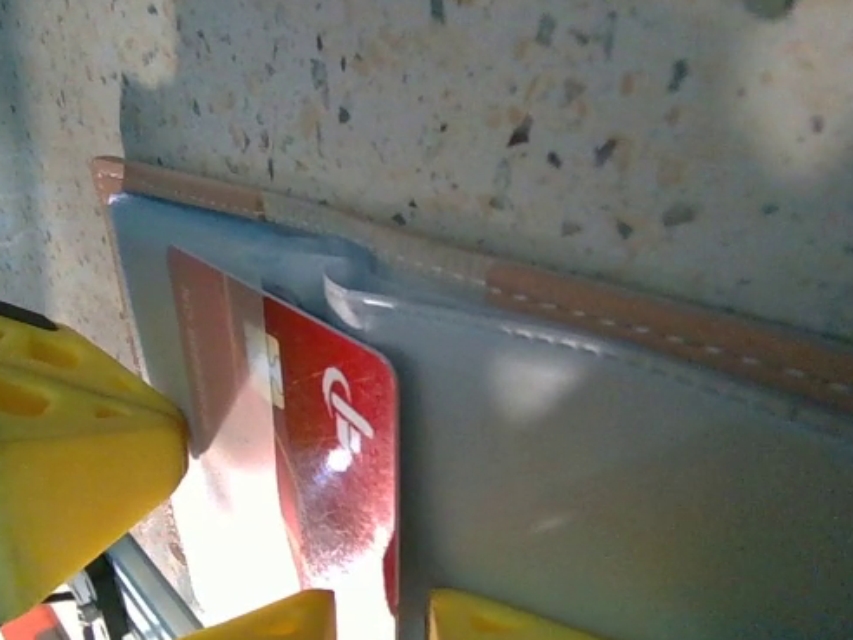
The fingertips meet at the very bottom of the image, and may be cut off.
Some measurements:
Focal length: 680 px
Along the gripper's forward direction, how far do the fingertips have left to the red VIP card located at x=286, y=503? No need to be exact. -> Estimated 2 centimetres.
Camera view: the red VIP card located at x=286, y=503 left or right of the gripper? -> Left.
